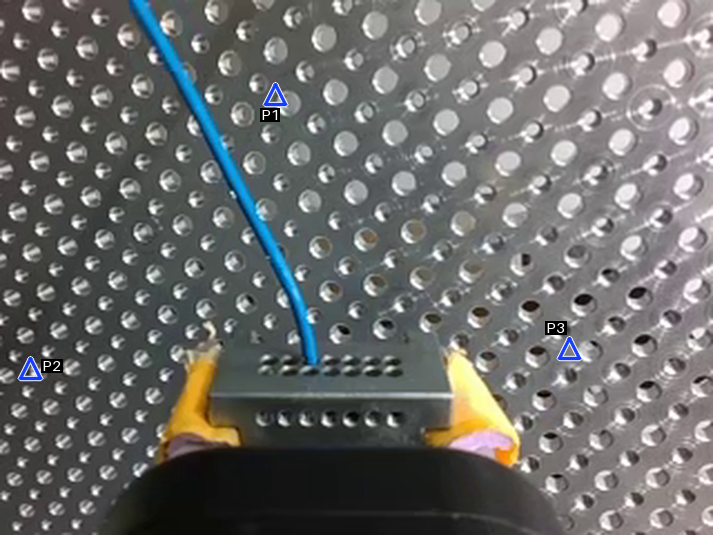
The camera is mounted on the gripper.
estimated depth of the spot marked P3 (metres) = 0.277
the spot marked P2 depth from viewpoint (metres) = 0.332
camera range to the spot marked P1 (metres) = 0.270
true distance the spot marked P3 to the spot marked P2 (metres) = 0.258
